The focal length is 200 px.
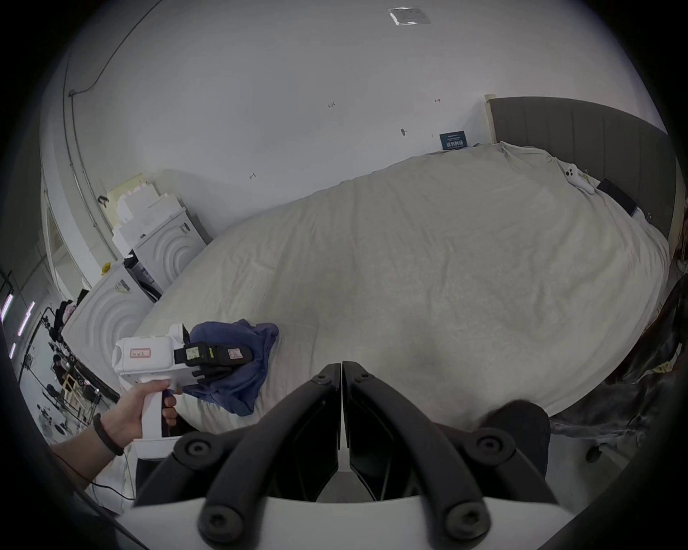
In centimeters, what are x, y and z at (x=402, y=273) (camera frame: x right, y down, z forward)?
(10.4, -0.3, 35.3)

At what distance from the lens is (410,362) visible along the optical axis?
0.231 meters

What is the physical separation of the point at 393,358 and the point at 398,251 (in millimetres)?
230

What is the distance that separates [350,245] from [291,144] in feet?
3.216

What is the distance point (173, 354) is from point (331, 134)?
1.247 meters

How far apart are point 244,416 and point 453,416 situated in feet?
0.946

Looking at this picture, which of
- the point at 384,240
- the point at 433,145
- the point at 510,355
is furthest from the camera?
the point at 433,145

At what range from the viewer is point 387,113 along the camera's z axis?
0.915 meters

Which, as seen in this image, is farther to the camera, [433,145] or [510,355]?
[433,145]

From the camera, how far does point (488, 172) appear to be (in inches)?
21.36

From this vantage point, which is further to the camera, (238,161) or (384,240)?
(238,161)

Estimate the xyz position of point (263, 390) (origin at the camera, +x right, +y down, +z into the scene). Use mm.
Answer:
(-124, 177, 266)

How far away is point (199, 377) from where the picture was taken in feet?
0.770

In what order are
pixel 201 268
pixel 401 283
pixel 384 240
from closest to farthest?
pixel 401 283 → pixel 384 240 → pixel 201 268

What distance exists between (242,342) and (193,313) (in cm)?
36.3

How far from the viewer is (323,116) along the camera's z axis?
3.096 feet

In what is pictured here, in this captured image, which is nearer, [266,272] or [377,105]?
[266,272]

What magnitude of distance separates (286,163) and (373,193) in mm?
728

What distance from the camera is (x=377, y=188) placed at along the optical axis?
0.754m

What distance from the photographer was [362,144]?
1.043m

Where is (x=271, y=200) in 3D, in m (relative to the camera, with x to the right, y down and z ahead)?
(-0.499, -0.513, 1.276)

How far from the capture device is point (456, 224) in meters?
0.402

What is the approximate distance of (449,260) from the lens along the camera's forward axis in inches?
13.05
